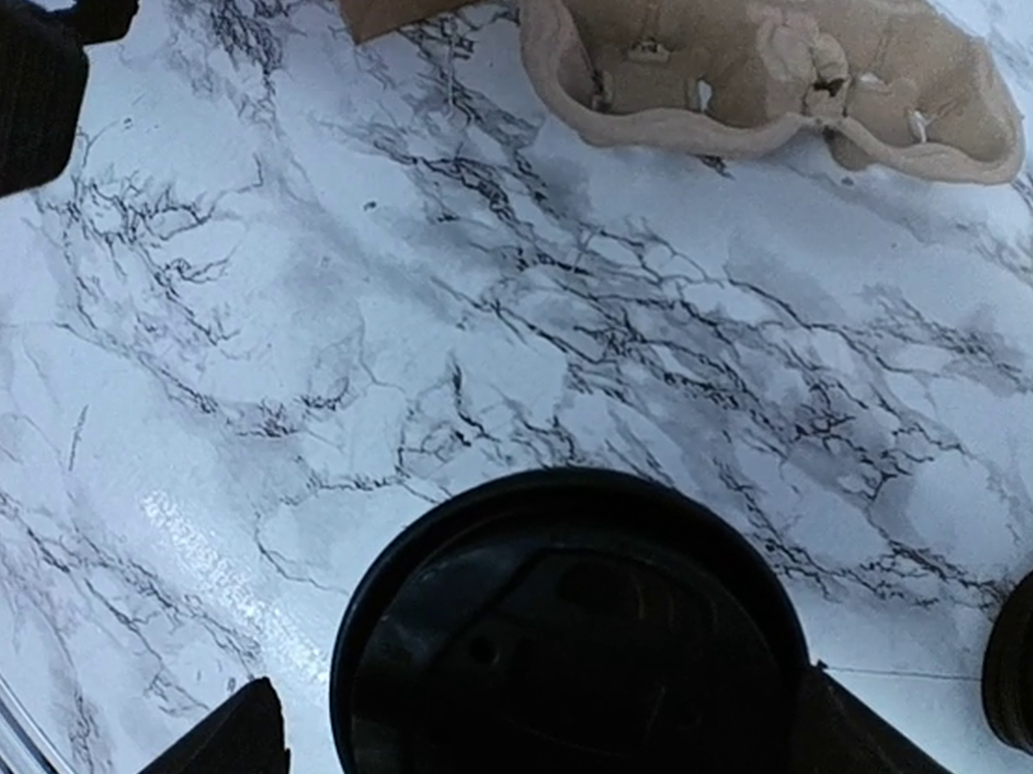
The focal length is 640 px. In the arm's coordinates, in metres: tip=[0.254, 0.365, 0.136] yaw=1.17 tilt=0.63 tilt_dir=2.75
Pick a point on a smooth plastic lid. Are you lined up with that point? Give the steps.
Smooth plastic lid: pixel (564, 681)
Going straight down, the gripper lands at: (537, 719)
Gap right in the picture: about 0.004 m
Gap up in the picture: about 0.006 m
Picture right, in the arm's axes = (cos(yaw), sin(yaw)) = (cos(1.17), sin(1.17)) = (0.390, 0.921)
Picture up, in the arm's axes = (-sin(yaw), cos(yaw)) = (-0.921, 0.390)
Move = gap right * picture right + gap up * picture up = 0.004 * (0.390, 0.921) + 0.006 * (-0.921, 0.390) = (-0.004, 0.006) m
Target = tip + move = (0.254, 0.365) + (-0.004, 0.006) = (0.250, 0.371) m
Distance to move = sqrt((-0.004)^2 + 0.006^2) = 0.007 m
Lined up (within 0.02 m)? 0.007 < 0.02, so yes
